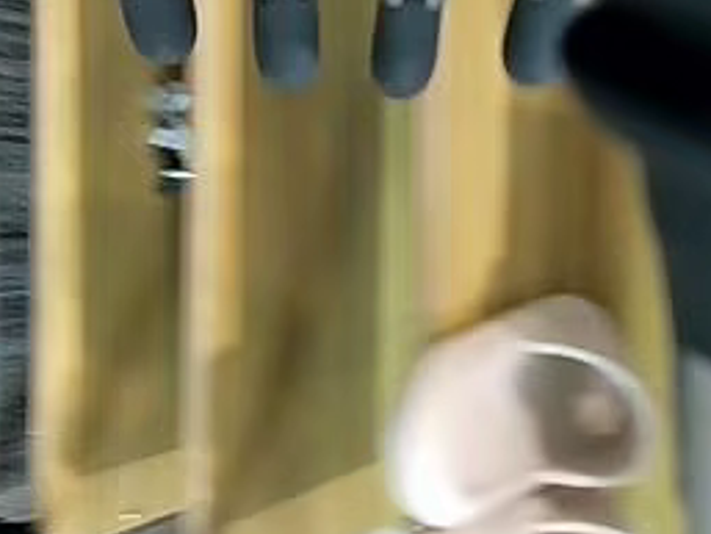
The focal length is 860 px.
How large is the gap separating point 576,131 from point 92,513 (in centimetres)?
48.8

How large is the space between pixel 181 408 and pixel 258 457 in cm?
18.6

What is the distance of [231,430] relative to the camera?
600 mm

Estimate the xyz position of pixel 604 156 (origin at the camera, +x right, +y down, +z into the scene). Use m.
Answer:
(0.187, -0.083, 0.629)

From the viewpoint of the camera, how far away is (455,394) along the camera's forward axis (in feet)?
1.434

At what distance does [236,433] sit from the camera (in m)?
0.604

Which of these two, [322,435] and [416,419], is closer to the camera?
[416,419]

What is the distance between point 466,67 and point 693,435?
446 millimetres

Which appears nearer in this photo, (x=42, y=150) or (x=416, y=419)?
(x=416, y=419)

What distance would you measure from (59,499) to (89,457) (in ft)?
0.123

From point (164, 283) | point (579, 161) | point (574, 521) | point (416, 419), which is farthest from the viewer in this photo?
point (164, 283)

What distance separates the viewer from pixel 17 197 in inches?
30.37

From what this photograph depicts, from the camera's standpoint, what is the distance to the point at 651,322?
603 millimetres

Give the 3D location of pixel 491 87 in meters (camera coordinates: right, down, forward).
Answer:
(0.083, -0.109, 0.512)

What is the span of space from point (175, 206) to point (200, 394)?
0.226 m

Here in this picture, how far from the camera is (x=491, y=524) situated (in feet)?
1.571

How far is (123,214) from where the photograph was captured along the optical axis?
72.8cm

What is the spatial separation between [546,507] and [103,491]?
38.3 cm

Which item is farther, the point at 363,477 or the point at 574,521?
the point at 363,477

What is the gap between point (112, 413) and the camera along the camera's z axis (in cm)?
73.2

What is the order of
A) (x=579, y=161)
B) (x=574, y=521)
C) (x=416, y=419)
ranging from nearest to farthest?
(x=416, y=419) → (x=574, y=521) → (x=579, y=161)

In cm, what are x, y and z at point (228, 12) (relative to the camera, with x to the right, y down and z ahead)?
(-8.5, -17.2, 57.5)

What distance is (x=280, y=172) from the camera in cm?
61.6
